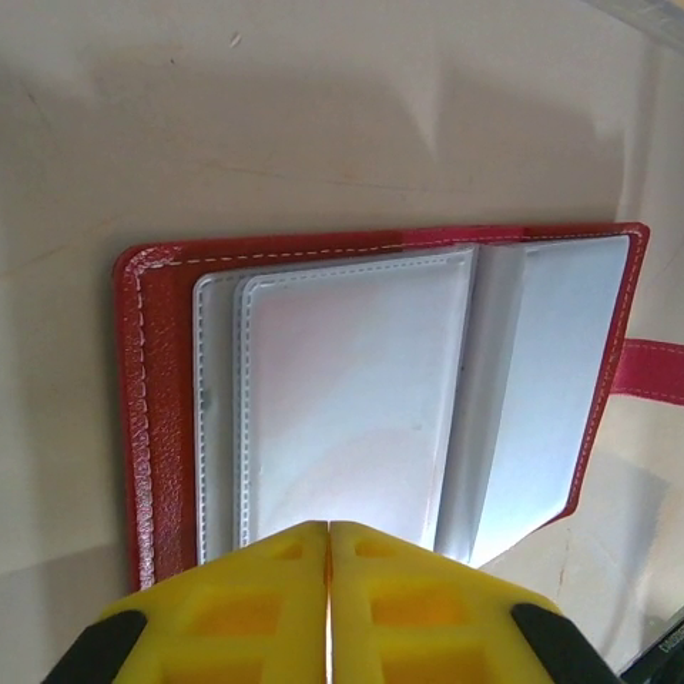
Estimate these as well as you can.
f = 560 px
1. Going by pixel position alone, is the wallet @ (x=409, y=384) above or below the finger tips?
above
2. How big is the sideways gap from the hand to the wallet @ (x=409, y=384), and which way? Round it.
right by 2 centimeters
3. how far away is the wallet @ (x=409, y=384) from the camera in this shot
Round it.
12 centimeters
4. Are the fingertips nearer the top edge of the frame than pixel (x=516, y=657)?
yes
